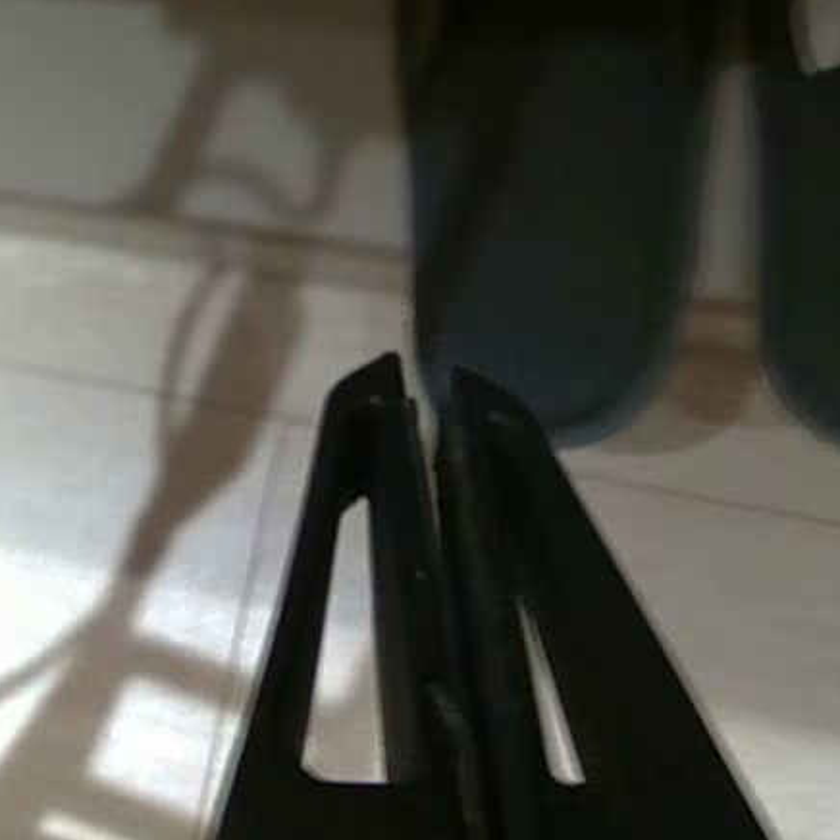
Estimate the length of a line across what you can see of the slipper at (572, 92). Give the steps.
Physical size ≈ 9.1 cm
Edges: (403, 99), (709, 88)
Size in the image = √((709 - 403)² + (99 - 88)²) = 306 px
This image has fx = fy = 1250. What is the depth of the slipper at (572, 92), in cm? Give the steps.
Distance = focal length × physical size / size in the image = 1250 × 9.1 / 306 = 37.2 cm
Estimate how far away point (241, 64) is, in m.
0.404
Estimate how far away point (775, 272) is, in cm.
34.1
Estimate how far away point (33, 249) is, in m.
0.500
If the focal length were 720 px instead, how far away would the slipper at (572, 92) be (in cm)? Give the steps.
Distance = focal length × physical size / size in the image = 720 × 9.1 / 306 = 21.4 cm
